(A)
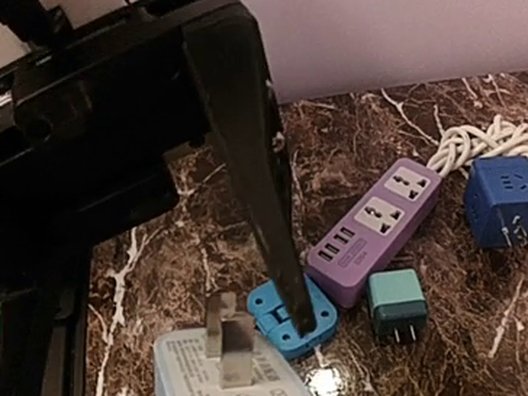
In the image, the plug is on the right.
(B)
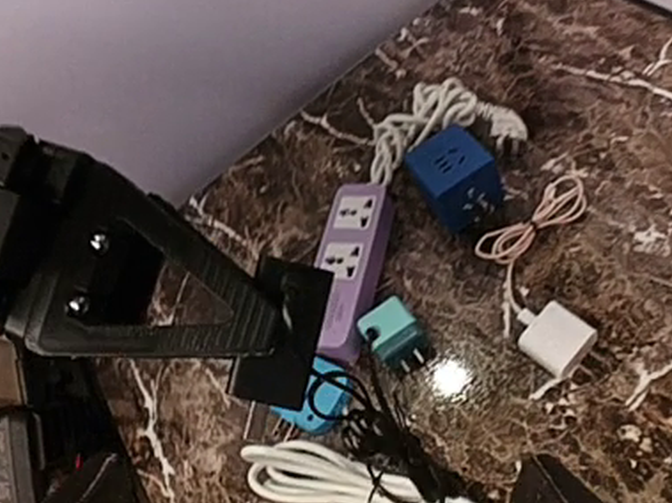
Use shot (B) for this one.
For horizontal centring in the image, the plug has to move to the left.
